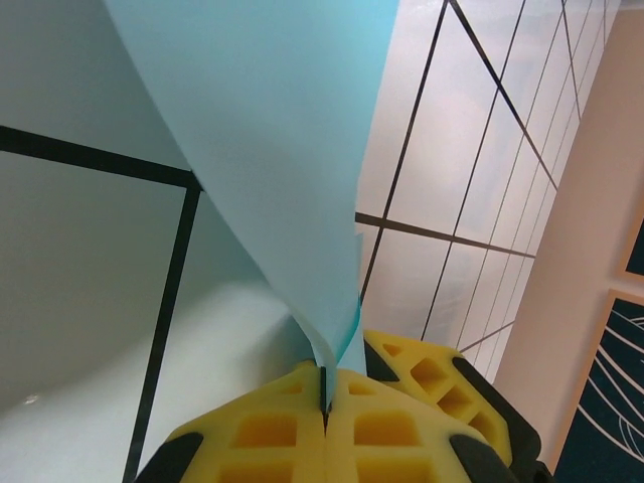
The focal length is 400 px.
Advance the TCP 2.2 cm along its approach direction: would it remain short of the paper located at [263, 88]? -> Yes.
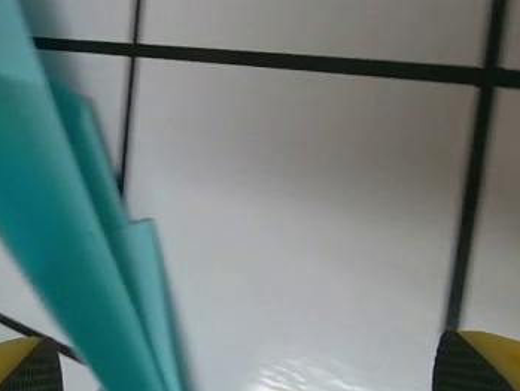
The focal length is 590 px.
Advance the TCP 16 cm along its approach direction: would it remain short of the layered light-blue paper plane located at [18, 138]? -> No.
